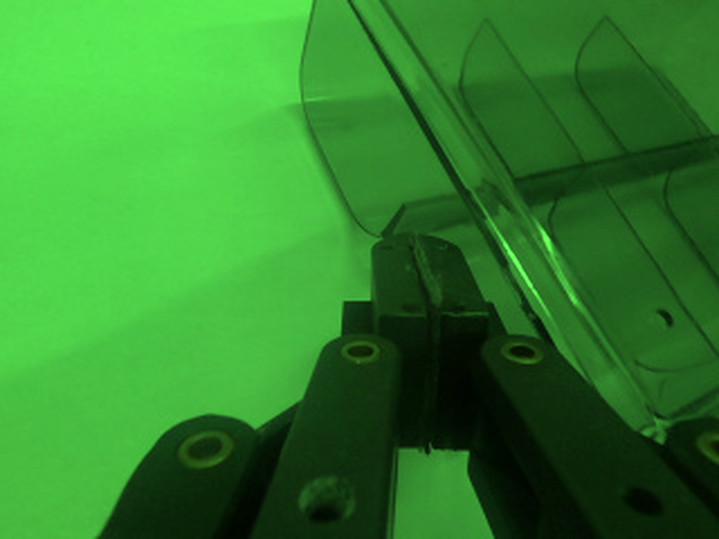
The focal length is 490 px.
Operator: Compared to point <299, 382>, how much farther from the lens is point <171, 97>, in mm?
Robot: Around 28mm.
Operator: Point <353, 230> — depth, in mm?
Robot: Around 137mm.
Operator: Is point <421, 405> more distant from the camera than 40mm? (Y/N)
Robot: Y.
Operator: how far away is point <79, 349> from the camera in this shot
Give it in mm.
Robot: Around 104mm.
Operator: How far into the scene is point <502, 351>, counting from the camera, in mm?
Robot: Around 74mm.
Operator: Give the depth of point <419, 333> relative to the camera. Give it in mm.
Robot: Around 79mm.
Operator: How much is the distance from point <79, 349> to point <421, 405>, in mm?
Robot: Around 74mm.
